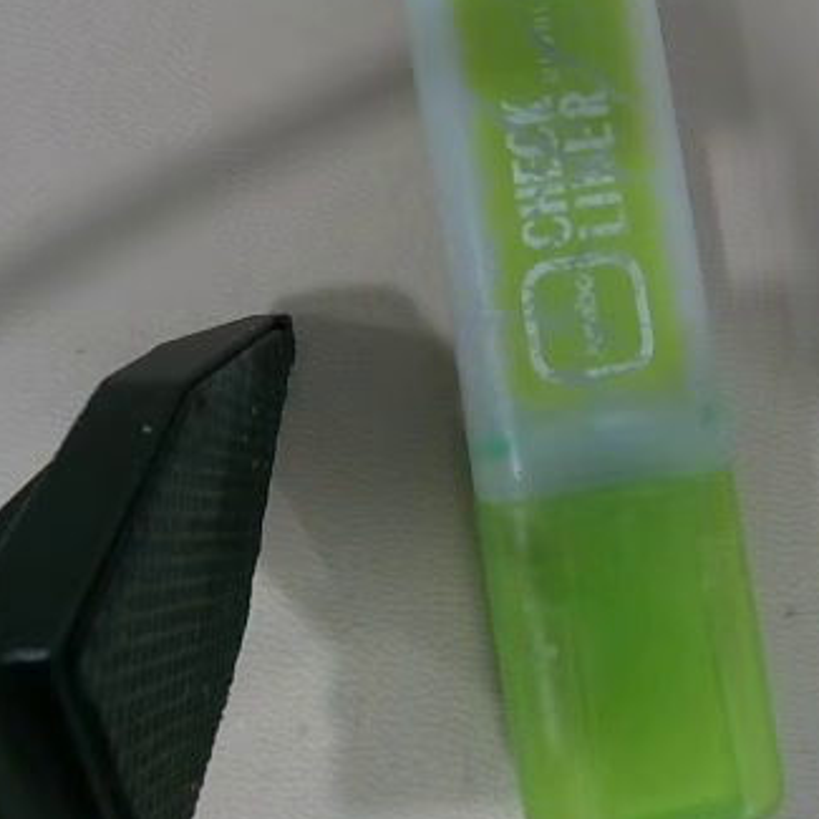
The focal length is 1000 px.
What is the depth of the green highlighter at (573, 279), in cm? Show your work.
Actual size ≈ 2.2 cm
Endpoints: (457, 298), (696, 259)
Apparent size = sqrt((696 - 457)^2 + (298 - 259)^2) = 242 px
Distance from the camera = focal length * actual size / apparent size = 1000 * 2.2 / 242 = 9.1 cm
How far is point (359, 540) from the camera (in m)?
0.102
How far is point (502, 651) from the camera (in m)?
0.089
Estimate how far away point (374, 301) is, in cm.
10.4
